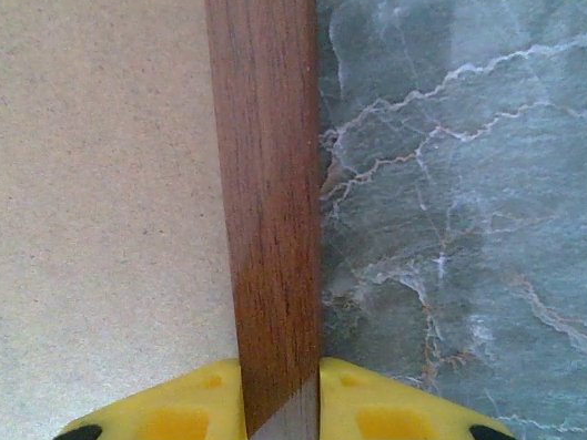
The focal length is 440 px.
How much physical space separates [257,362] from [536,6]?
0.079 m

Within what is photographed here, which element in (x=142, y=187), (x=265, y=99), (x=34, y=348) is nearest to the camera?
(x=265, y=99)

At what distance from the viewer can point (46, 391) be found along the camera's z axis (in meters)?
0.118

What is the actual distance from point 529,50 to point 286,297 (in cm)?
5.9

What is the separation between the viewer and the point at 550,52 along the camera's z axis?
72 millimetres

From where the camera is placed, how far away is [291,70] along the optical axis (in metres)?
0.068

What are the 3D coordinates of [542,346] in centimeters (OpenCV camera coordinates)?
(5.2, 2.6, 9.1)

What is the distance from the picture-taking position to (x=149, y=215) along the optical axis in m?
0.093

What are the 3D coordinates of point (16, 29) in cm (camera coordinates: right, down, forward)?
(-5.5, -3.8, 8.3)

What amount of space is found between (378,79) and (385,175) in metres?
0.018

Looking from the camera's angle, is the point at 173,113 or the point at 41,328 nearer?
the point at 173,113

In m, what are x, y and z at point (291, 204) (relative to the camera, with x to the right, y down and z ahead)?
(0.000, -0.003, 0.074)

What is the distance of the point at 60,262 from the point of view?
3.99 inches

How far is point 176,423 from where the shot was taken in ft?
0.235

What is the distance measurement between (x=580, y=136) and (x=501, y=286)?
3.1 cm

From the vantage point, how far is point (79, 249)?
0.326 ft

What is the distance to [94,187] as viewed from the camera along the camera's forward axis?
93 millimetres

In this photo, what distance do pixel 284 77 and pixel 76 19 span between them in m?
0.045

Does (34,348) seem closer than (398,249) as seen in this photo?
No

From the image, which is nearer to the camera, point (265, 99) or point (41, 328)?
point (265, 99)

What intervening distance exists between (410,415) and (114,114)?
0.078 m

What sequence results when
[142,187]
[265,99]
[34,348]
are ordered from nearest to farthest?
[265,99] → [142,187] → [34,348]

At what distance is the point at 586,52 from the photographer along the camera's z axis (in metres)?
0.071
